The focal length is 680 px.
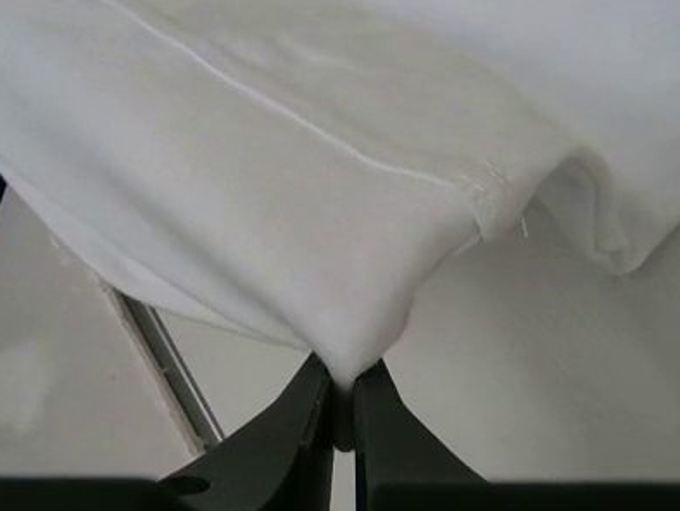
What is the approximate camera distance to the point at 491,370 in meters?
0.31

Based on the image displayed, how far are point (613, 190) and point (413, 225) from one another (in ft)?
0.48

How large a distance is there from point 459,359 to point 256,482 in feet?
0.83

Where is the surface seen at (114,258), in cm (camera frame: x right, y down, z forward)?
(-6.2, 0.1, 19.0)

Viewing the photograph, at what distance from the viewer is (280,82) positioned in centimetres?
18.5

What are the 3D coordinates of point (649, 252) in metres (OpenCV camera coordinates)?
(0.118, -0.001, 0.252)

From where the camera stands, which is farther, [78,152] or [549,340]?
[549,340]

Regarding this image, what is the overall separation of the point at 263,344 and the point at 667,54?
0.27 meters

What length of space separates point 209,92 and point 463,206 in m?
0.08

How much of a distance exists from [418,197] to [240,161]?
4.4 centimetres

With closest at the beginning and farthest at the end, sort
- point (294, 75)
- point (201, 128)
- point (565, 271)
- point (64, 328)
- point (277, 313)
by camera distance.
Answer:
1. point (277, 313)
2. point (201, 128)
3. point (294, 75)
4. point (565, 271)
5. point (64, 328)

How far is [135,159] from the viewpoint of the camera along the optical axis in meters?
0.17

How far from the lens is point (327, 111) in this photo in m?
0.17

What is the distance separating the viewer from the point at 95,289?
519mm

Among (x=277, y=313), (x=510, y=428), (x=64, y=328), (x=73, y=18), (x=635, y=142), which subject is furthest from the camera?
(x=64, y=328)

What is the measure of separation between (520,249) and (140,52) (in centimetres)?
17.2

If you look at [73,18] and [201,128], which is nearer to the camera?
[201,128]

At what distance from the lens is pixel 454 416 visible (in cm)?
32.4

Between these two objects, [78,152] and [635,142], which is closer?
[78,152]

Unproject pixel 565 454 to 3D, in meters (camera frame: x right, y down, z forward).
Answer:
(0.099, 0.088, 0.288)

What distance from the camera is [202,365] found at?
1.493 feet

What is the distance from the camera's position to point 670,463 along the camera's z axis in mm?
258

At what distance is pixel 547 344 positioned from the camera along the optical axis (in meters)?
0.29
